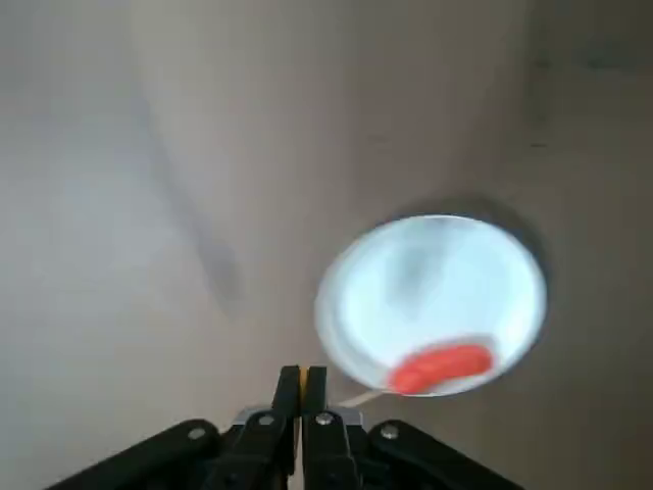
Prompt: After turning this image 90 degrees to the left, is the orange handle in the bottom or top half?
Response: Top.

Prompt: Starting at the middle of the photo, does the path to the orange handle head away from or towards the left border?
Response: Away from.

